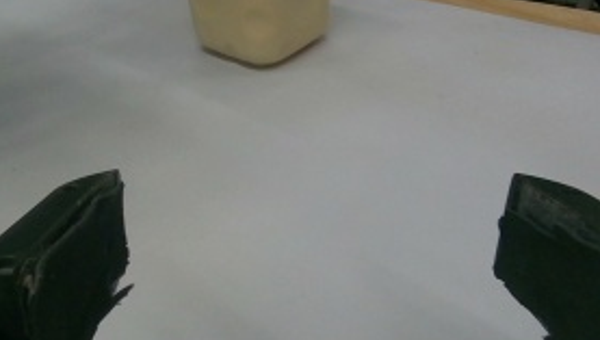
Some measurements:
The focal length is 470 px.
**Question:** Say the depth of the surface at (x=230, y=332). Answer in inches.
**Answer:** 6.8

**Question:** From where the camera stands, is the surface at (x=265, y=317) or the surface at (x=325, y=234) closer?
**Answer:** surface at (x=265, y=317)

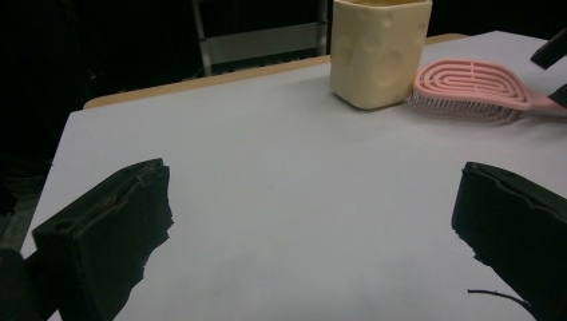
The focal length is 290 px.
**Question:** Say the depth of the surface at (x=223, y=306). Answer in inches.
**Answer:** 6.3

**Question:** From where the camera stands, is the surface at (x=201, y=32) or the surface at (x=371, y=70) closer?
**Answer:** surface at (x=371, y=70)

